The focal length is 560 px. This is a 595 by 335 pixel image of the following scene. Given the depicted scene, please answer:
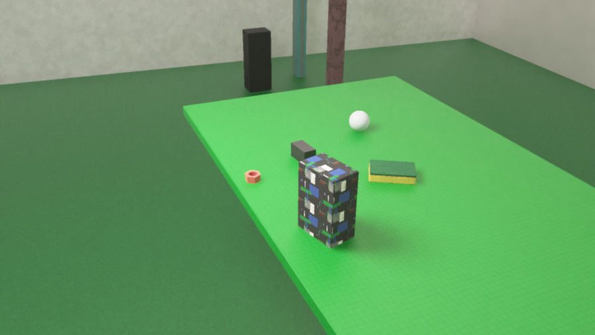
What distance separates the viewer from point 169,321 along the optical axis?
1.998 metres

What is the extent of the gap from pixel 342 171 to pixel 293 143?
37.6 cm

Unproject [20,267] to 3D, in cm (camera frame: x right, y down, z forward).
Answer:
(-112.7, 40.6, 225.9)

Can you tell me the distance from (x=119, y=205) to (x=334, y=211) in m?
1.887

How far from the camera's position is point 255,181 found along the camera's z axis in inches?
50.89

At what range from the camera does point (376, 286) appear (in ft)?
3.215

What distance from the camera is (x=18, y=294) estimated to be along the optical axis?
211.8 centimetres

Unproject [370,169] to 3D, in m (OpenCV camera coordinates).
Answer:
(0.173, 0.005, 1.309)

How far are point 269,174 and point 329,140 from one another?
0.246 meters

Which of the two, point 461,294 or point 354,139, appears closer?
point 461,294

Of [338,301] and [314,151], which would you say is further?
[314,151]

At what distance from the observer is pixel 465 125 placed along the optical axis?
5.254 ft

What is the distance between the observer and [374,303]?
94.1cm

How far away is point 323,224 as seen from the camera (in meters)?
1.069

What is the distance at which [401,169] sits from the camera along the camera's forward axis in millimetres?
1313

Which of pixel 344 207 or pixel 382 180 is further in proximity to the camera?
pixel 382 180

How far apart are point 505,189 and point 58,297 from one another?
5.479 feet

